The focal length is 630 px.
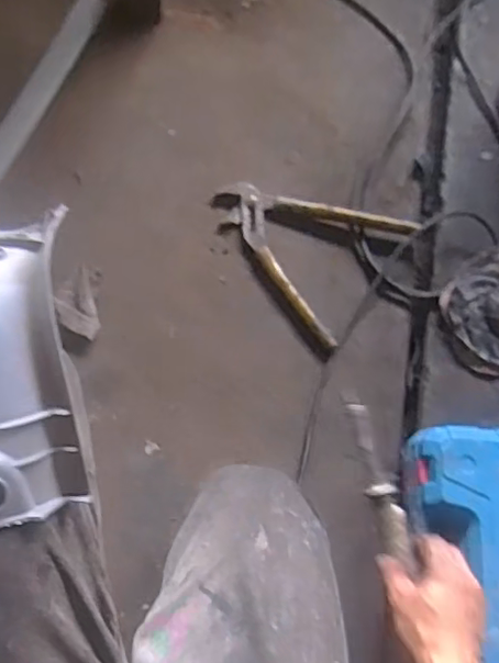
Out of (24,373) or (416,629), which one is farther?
(416,629)

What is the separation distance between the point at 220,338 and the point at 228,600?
34.6 centimetres

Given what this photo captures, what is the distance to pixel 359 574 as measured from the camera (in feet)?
2.204

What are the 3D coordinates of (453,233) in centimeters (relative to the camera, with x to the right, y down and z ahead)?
(24.3, -10.9, 84.8)

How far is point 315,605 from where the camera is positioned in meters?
0.483

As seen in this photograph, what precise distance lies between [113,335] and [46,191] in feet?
0.649

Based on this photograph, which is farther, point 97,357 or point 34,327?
point 97,357

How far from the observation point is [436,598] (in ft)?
1.680

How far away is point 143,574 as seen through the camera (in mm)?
636

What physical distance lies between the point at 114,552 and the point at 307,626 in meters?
0.263

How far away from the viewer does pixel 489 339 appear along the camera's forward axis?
2.587ft

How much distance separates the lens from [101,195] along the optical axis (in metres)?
0.813

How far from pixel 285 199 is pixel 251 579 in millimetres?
500

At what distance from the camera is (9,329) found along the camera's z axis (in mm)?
309

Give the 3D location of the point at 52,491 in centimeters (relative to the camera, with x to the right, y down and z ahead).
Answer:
(-10.5, 8.5, 32.0)

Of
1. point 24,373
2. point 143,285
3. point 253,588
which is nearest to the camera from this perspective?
point 24,373

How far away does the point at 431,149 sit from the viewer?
2.943ft

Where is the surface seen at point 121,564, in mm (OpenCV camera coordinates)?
(-137, 250, 638)

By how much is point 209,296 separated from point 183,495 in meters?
0.246

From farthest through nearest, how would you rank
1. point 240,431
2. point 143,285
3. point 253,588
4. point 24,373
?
point 143,285
point 240,431
point 253,588
point 24,373

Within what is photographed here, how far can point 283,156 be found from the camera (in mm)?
883

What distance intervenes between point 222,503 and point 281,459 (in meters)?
0.146
